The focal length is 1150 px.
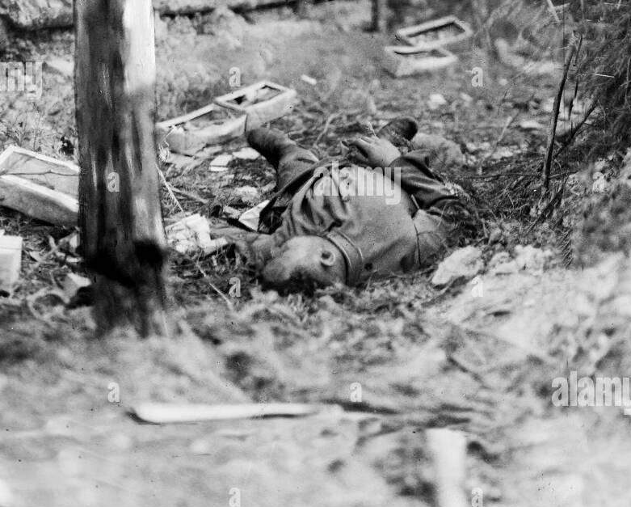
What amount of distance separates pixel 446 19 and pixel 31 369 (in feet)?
9.64

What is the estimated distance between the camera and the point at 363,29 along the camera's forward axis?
585 centimetres

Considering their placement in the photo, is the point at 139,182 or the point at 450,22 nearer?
the point at 139,182

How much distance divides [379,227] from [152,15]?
1221mm

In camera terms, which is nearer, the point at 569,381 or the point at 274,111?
the point at 569,381

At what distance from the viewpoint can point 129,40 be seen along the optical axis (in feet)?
13.7

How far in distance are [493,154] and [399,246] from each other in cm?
81

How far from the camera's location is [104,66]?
4.19 m

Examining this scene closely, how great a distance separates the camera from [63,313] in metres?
4.26

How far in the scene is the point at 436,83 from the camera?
5725mm

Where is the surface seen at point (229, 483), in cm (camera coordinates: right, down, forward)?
(-31, 82, 413)

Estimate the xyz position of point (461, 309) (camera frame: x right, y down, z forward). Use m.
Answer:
(0.57, 0.22, 4.50)

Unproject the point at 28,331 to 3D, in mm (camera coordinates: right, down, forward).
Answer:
(-1039, 283, 4218)

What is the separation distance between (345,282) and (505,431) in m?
0.87

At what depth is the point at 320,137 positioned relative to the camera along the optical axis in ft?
16.8

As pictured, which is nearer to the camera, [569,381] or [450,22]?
[569,381]

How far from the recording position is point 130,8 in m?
4.17

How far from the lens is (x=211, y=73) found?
5.39m

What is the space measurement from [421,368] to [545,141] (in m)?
1.28

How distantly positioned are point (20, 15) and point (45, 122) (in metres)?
0.62

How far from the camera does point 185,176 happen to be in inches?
191
